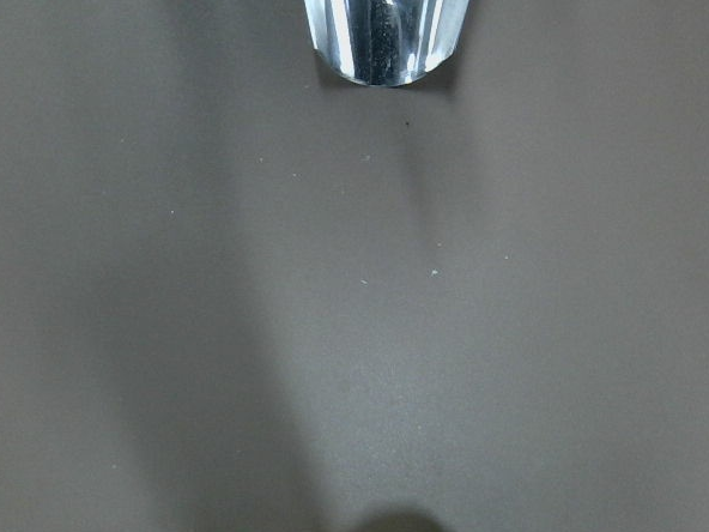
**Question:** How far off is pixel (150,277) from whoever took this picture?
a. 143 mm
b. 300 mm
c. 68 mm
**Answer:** b.

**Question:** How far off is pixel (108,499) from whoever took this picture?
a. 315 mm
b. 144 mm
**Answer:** a.

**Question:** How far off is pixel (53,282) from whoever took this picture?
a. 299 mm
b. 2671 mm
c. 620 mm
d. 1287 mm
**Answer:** a.

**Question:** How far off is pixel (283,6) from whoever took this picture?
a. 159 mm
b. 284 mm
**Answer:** b.

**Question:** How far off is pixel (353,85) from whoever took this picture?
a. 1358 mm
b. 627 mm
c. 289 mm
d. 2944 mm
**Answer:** c.

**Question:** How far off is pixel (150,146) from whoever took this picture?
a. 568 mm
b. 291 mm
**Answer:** b.

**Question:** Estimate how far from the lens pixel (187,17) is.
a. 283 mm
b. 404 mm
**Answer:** a.

